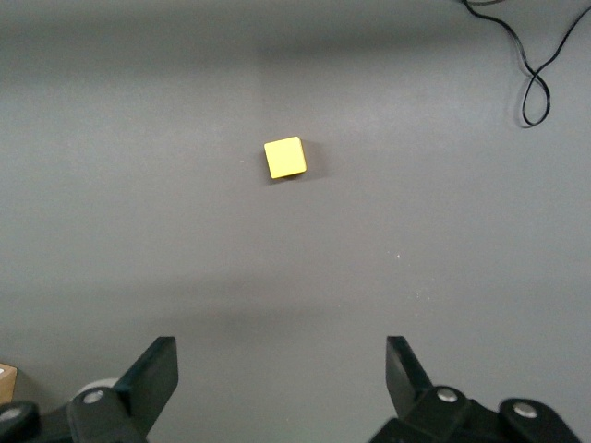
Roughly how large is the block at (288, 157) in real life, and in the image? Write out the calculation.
Actual size: about 5.2 cm
Endpoints: (266, 162), (303, 154)
Apparent size = sqrt((303 - 266)^2 + (162 - 154)^2) = 38 px
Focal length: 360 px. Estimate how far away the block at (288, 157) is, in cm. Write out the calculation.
Distance from the camera = focal length * actual size / apparent size = 360 * 5.2 / 38 = 49.3 cm
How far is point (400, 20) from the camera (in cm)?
51.3
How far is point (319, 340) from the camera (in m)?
0.59
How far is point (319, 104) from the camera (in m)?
0.54
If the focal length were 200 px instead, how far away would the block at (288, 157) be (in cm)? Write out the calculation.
Distance from the camera = focal length * actual size / apparent size = 200 * 5.2 / 38 = 27.4 cm
